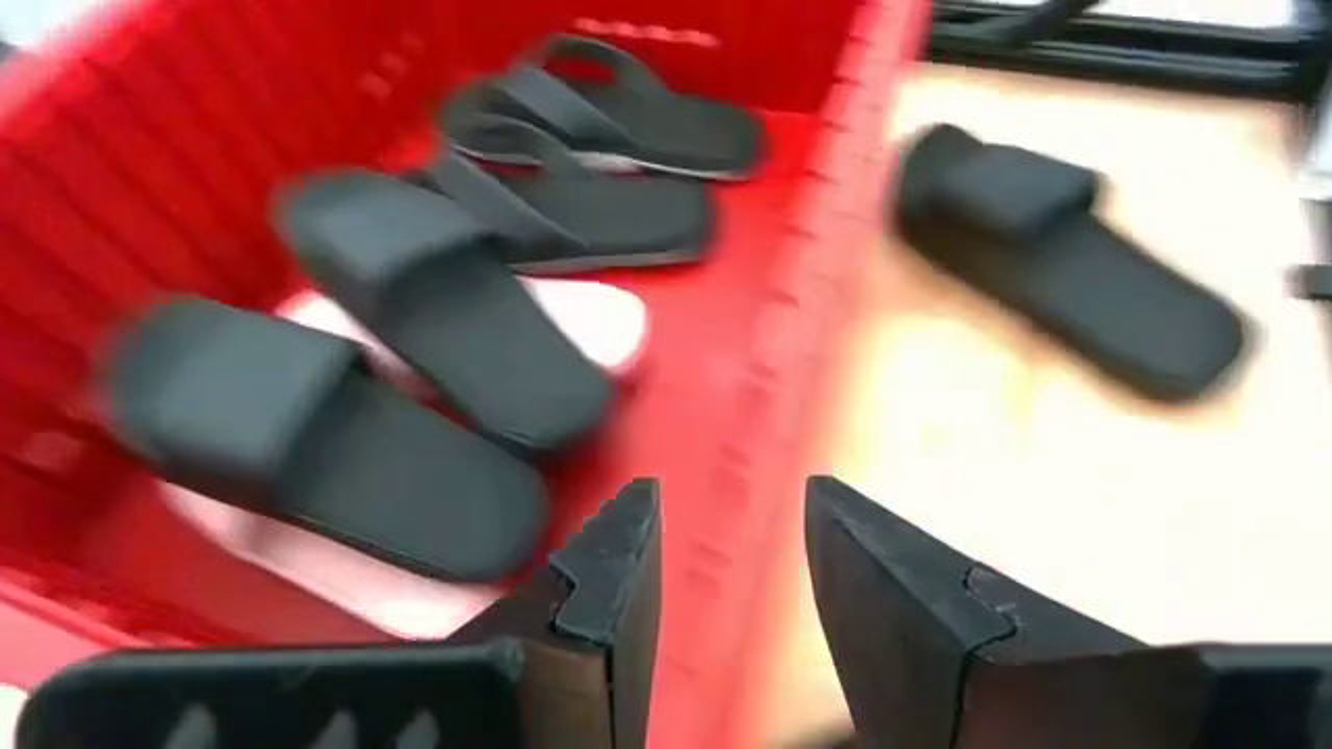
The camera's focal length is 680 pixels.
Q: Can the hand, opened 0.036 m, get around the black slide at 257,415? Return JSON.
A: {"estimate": false}
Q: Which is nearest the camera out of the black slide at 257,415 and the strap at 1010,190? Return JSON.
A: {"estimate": "black slide"}
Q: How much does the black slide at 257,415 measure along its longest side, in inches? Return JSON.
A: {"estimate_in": 9.2}
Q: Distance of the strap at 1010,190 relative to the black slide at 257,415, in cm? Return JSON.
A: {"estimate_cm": 44.2}
